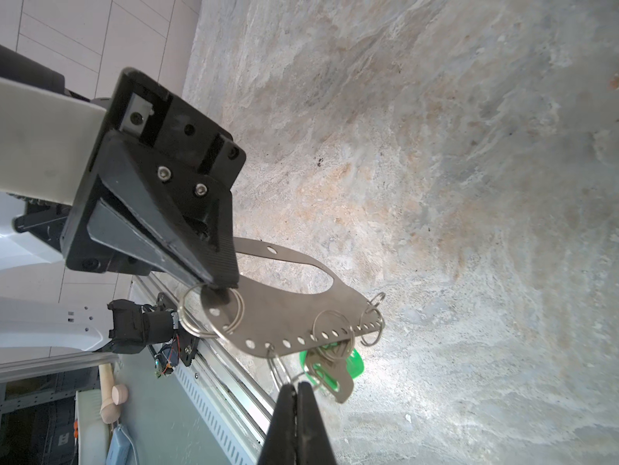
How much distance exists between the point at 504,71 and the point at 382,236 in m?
0.173

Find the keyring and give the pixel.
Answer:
[286,310]

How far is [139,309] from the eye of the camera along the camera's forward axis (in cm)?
49.4

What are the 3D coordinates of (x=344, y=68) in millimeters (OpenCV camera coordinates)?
(45, -204, 368)

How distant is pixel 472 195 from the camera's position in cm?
25.6

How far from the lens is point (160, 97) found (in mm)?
139

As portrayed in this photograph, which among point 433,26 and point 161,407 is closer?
point 433,26

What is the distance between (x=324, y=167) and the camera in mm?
366

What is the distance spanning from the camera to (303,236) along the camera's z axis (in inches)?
14.62

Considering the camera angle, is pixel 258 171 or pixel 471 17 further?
pixel 258 171

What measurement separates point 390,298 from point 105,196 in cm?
26.3

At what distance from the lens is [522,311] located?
0.729 feet

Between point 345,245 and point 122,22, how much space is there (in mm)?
732

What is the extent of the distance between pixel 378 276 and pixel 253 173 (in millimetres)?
276

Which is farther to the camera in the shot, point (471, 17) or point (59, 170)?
point (471, 17)

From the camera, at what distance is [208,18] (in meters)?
0.640

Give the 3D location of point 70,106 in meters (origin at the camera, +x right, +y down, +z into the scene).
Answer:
(-0.112, -0.055, 0.118)

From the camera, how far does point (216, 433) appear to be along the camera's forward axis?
1.366 ft
